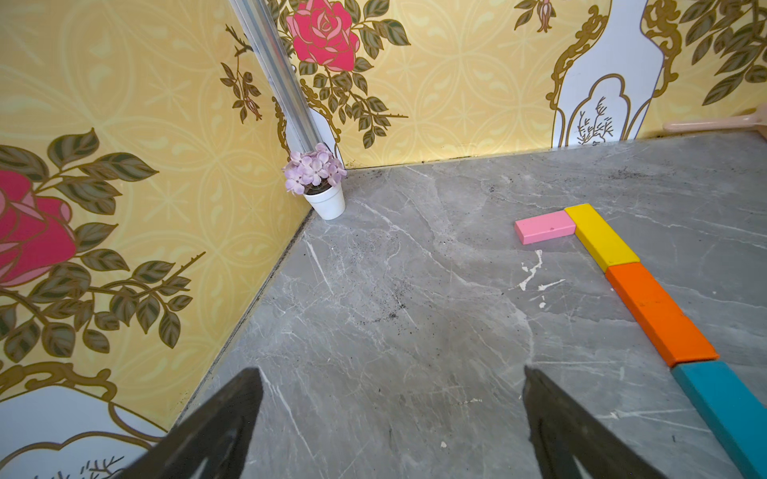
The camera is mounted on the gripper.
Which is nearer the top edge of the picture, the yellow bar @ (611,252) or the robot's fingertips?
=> The yellow bar @ (611,252).
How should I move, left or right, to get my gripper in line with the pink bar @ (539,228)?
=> Right.
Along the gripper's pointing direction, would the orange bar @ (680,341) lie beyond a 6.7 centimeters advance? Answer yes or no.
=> Yes.
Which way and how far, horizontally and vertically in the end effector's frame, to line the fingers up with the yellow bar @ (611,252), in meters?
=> 0.238 meters right, 0.057 meters down.
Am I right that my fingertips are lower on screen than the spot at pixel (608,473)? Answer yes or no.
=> No.
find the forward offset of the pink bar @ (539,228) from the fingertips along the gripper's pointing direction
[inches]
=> ~9.2 inches.
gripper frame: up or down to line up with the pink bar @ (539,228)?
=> Down.
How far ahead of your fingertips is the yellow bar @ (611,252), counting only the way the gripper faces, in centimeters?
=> ~18.1 centimeters.
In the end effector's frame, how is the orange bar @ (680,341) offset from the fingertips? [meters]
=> 0.235 meters right, 0.082 meters down, 0.091 meters forward.
